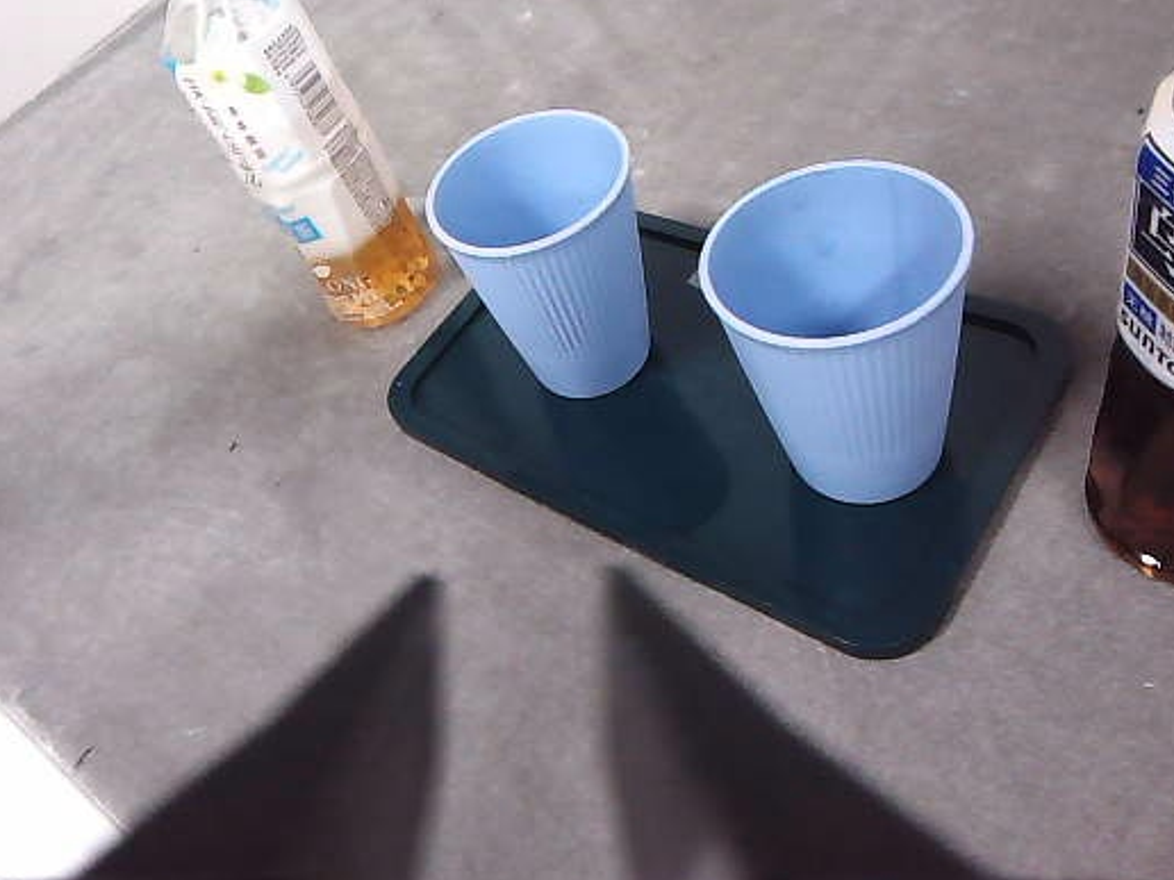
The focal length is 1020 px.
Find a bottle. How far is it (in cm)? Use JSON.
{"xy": [1159, 453], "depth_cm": 29.6}
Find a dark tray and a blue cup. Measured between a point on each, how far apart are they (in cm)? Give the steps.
Dark tray: at (672, 465), depth ≈ 42.1 cm
Blue cup: at (531, 203), depth ≈ 44.2 cm
Offset in the image plane ≈ 12.5 cm
Depth offset = 44.2 - 42.1 = 2.1 cm
Total distance = sqrt(offset in the image plane^2 + depth offset^2) = sqrt(12.5^2 + 2.1^2) = 12.7 cm
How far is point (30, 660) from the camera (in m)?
0.468
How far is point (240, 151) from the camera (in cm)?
45.0
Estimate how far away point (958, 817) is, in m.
0.313
